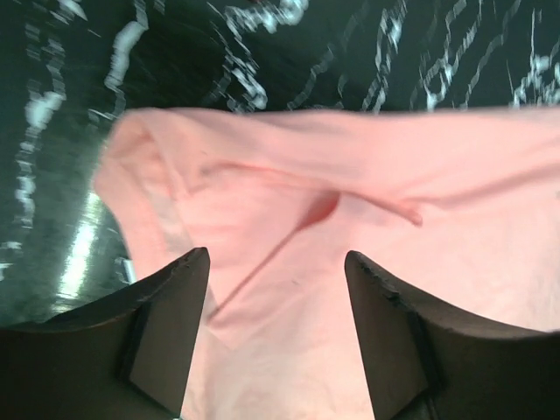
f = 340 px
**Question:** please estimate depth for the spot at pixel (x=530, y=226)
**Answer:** 14.7 inches.

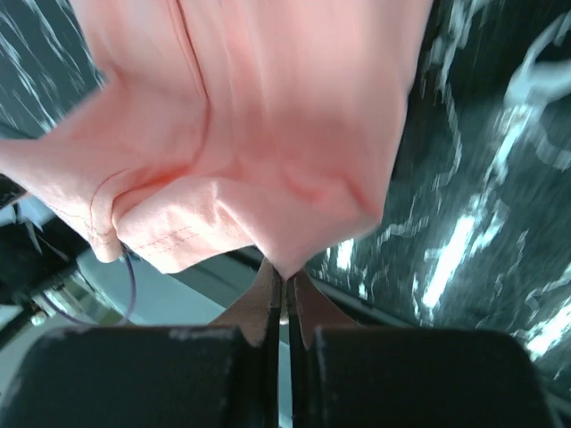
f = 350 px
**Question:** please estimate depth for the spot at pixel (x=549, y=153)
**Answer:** 5.5 inches.

